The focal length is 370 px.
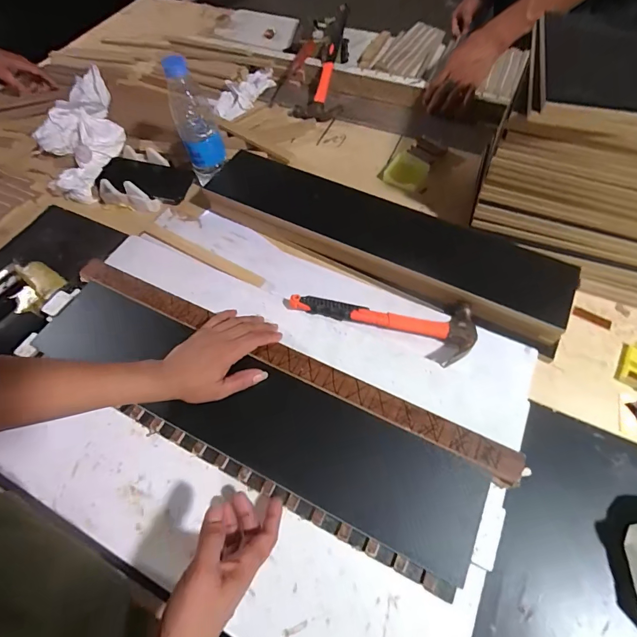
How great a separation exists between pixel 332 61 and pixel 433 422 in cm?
77.3

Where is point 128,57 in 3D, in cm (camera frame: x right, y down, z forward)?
(-46.7, -64.3, 90.7)

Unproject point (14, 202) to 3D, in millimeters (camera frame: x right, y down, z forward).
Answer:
(-552, -212, 681)

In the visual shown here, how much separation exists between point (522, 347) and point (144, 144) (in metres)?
0.72

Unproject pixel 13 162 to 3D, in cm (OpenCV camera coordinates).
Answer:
(-60.2, -31.0, 74.0)

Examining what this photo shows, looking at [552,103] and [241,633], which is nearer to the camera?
[241,633]

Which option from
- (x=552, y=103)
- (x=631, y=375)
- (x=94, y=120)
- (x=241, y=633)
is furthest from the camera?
(x=94, y=120)

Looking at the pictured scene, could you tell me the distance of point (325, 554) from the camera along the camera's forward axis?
38.9 centimetres

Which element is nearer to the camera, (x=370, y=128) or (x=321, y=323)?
(x=321, y=323)

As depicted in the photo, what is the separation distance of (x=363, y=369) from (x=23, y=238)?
0.62 metres

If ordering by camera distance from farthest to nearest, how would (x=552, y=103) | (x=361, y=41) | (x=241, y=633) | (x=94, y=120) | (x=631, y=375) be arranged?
(x=361, y=41), (x=94, y=120), (x=631, y=375), (x=552, y=103), (x=241, y=633)

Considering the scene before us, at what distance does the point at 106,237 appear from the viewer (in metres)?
0.62

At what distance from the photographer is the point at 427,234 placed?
0.59m

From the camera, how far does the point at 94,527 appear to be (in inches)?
16.29

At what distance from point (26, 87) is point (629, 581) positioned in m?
1.30

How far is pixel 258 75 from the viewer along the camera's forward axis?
81.7 cm

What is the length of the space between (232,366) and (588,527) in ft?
1.43

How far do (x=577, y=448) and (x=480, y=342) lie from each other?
0.17 metres

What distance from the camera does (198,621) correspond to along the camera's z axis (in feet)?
0.96

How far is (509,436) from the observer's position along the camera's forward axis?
0.41 metres

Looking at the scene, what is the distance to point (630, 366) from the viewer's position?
0.48 m

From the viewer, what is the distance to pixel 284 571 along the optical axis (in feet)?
1.27

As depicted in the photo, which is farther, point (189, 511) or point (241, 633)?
point (189, 511)
